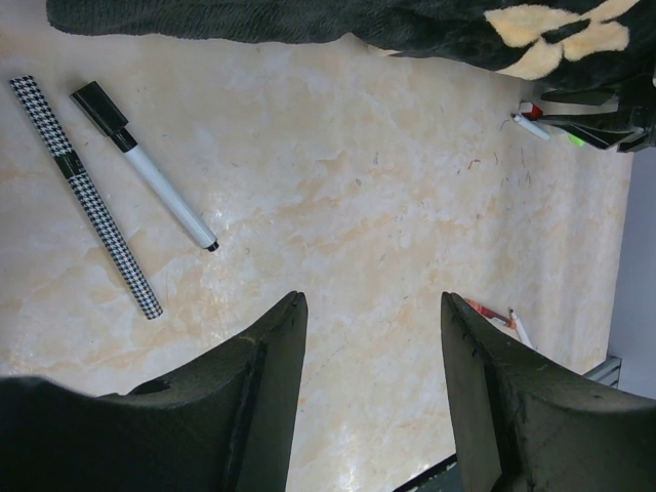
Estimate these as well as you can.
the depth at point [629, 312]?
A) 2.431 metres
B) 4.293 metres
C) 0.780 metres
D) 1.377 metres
C
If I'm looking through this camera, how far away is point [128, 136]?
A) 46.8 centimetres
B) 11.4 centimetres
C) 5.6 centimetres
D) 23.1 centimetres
D
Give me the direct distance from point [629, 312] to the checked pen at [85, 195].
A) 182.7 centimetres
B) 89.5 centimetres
B
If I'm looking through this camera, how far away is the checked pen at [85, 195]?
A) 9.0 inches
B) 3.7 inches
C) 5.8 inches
A
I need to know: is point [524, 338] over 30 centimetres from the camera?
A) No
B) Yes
B
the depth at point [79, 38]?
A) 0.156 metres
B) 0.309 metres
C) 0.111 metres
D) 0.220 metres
D
